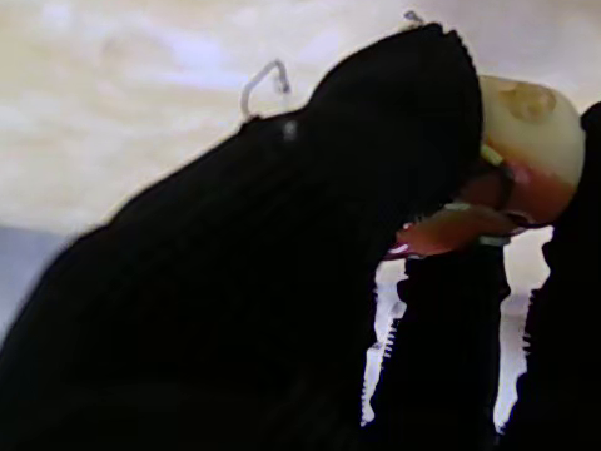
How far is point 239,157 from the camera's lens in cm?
7.1

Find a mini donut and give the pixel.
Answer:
[518,159]

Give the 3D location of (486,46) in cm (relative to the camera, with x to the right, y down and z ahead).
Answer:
(4.7, -4.5, 16.4)

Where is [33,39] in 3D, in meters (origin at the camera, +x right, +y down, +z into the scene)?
(-0.071, -0.050, 0.189)

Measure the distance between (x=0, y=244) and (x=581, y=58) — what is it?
1.405 ft

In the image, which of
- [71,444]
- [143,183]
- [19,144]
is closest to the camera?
[71,444]

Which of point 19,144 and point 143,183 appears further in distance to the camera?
point 143,183

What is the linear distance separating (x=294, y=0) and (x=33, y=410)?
0.389ft

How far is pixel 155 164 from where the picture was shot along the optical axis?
0.931 ft

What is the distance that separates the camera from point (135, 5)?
167mm

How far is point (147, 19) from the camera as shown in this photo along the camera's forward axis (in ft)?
0.563

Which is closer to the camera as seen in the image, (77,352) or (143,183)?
(77,352)

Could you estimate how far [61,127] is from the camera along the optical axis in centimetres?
25.3

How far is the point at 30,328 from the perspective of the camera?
0.066 meters

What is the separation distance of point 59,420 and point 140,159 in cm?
23.2

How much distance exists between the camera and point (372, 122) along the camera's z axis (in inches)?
2.91

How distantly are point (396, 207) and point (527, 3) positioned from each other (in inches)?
3.72

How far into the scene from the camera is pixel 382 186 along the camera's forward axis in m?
0.072
